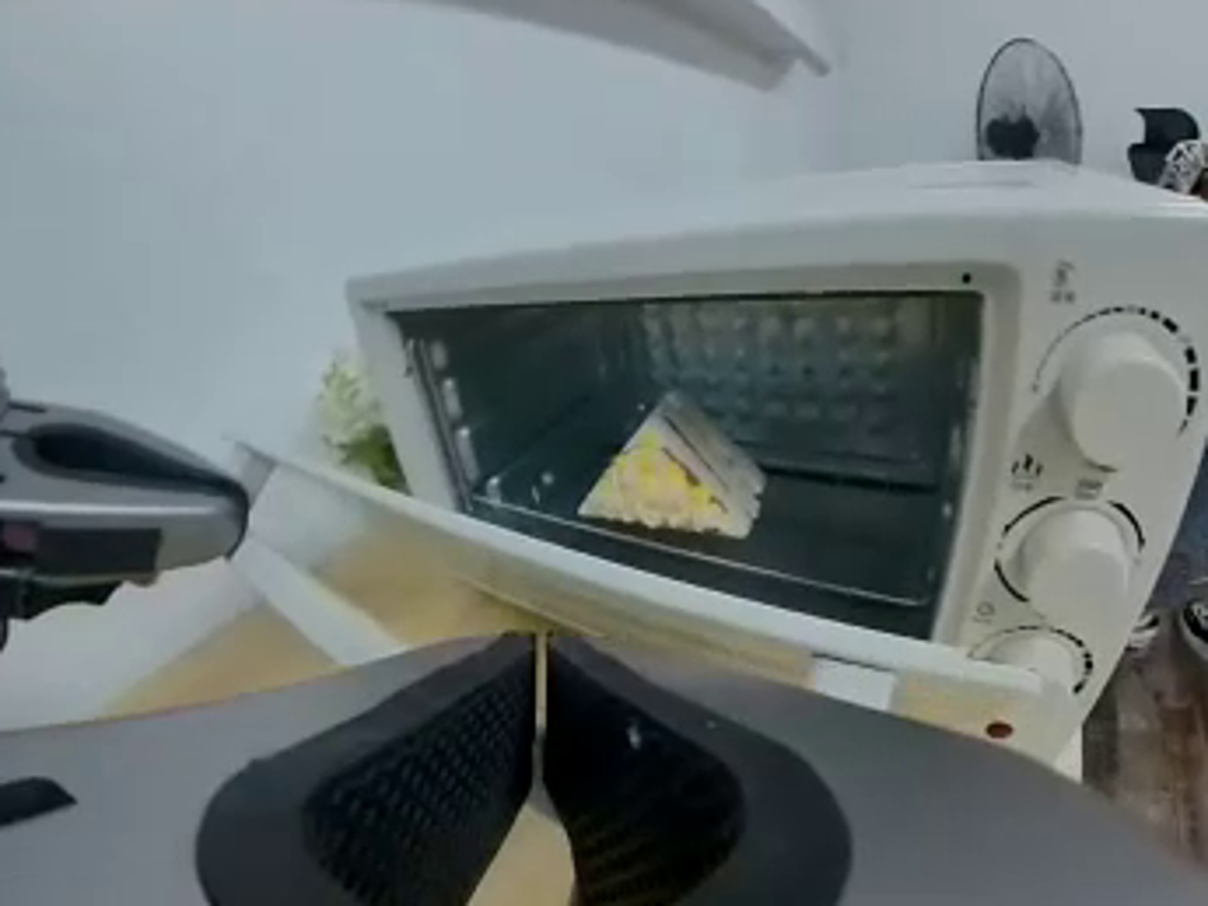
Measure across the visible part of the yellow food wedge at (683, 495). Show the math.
True size ≈ 8.5 cm
Endpoints: (619, 448), (740, 538)
Size in pixels = √((740 - 619)² + (538 - 448)²) = 151 px
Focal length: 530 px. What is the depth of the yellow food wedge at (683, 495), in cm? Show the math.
Distance = focal length · true size / size in pixels = 530 · 8.5 / 151 = 29.8 cm
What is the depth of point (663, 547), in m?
0.293
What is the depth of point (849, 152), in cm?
232.1
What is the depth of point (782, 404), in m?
0.450
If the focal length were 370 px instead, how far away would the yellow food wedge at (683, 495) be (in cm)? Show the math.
Distance = focal length · true size / size in pixels = 370 · 8.5 / 151 = 20.8 cm
